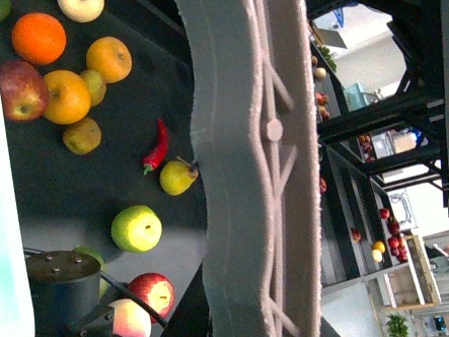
Sweeping your gaze down the frame from its upper edge, which would you notice first, the red chili located at (x=154, y=160) or the green apple? Answer: the red chili
Pushing the red chili located at (x=154, y=160) from its right side in the image, would it travel toward the edge or the middle of the photo? Answer: the edge
Moving your eyes downward from the top of the picture, which do you hit first: the green apple or the red chili located at (x=154, y=160)? Answer: the red chili
Poking the red chili located at (x=154, y=160) so it moves away from the image's vertical centre line: right or left side? Answer: right
